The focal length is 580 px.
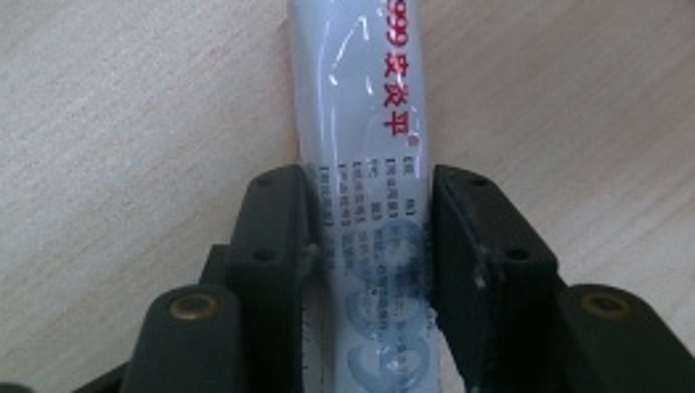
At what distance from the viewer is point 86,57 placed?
0.101 metres

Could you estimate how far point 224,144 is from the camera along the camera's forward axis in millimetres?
108

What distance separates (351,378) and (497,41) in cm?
7.1

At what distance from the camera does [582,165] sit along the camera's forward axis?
0.123 m

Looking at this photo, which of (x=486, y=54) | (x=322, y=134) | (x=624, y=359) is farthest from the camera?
(x=486, y=54)

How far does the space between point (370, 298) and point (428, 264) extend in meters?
0.011

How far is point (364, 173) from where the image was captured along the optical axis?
0.289 feet

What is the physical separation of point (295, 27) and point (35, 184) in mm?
57

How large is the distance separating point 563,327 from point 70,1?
95 mm

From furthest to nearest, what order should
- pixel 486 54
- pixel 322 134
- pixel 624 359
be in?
pixel 486 54, pixel 322 134, pixel 624 359

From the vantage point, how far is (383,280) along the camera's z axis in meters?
0.091

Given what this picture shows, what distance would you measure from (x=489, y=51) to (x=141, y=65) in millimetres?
67

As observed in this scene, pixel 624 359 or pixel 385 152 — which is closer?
pixel 624 359

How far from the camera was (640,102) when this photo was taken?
0.405ft

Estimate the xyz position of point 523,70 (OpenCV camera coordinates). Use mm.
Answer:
(35, -26, 118)

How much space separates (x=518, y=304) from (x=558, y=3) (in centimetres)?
7.1

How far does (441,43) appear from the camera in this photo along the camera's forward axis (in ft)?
0.374

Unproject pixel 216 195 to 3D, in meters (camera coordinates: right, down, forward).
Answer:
(-0.025, 0.000, 0.109)

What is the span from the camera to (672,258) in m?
0.129

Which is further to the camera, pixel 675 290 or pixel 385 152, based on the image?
pixel 675 290

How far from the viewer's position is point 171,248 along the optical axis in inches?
4.26

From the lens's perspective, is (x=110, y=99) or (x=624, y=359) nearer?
(x=624, y=359)

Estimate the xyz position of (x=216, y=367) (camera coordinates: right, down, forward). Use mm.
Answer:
(-14, 18, 59)
